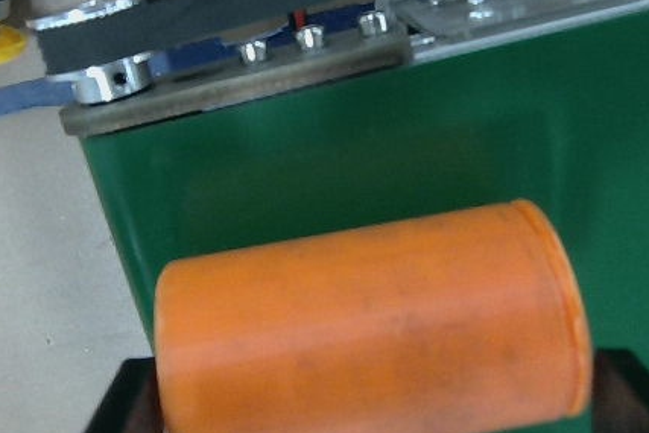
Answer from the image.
distance gripper fingertips→the labelled orange cylinder? Tell me briefly.
It measures 2.7 centimetres.
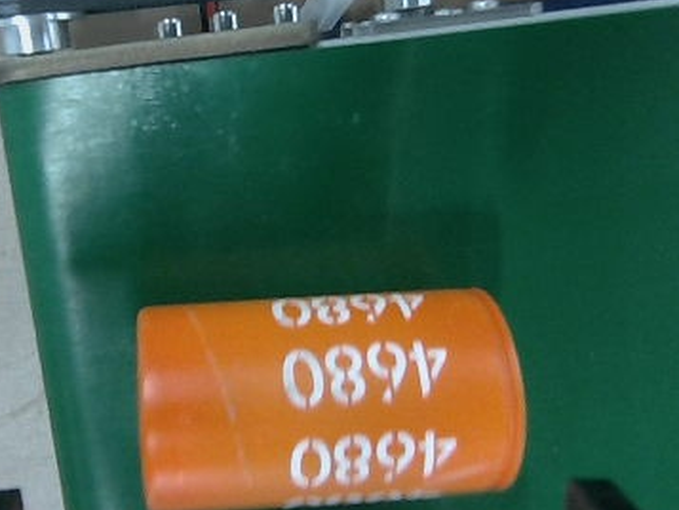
distance gripper fingertips→the labelled orange cylinder? Tell me briefly.
It measures 3.1 centimetres.
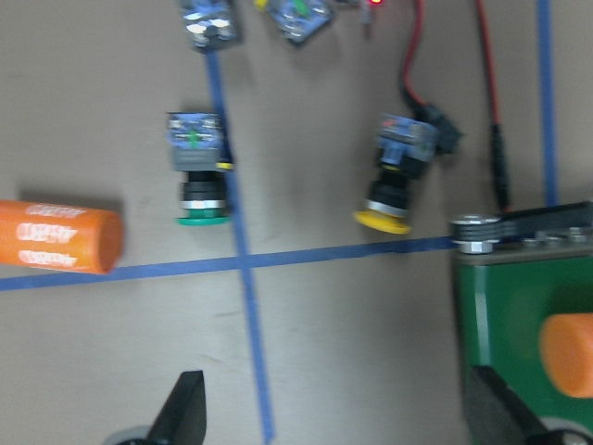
distance gripper fingertips→the labelled orange cylinder at pixel (54, 236)? Tell me briefly.
It measures 22.0 centimetres.
